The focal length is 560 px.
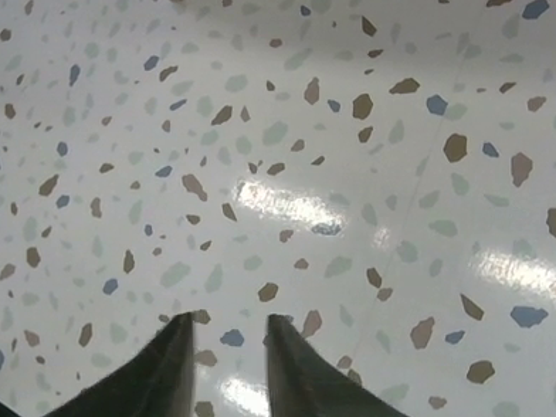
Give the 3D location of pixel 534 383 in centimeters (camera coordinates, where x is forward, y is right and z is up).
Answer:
(31.6, 14.4, -9.9)

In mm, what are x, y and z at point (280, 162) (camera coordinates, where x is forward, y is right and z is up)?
(414, 1, 33)

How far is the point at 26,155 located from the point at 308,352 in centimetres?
48.7

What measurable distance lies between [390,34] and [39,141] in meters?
0.329

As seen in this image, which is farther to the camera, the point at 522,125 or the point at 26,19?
the point at 26,19

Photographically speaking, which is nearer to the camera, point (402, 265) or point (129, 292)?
point (402, 265)

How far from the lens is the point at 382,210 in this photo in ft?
1.231

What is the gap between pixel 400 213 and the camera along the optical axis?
370 mm

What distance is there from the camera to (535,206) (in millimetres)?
341

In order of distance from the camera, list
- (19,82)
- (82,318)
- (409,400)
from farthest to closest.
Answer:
(19,82)
(82,318)
(409,400)

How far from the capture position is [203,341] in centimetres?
40.0

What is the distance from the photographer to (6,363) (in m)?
0.468

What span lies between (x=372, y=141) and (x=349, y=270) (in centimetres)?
9.0

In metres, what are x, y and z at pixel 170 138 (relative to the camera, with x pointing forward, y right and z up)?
(0.459, -0.088, 0.057)

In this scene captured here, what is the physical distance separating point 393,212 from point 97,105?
28.6 centimetres

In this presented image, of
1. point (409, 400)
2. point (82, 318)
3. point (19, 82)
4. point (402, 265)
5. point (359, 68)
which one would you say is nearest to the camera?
point (409, 400)

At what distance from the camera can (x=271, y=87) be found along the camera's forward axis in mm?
433

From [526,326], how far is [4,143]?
18.98 inches

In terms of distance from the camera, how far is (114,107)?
49.2 cm

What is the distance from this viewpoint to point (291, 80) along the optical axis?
428 mm

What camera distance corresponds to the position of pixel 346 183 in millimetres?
390

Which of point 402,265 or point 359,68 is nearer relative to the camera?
point 402,265

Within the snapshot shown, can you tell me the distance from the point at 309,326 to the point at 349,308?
30 millimetres
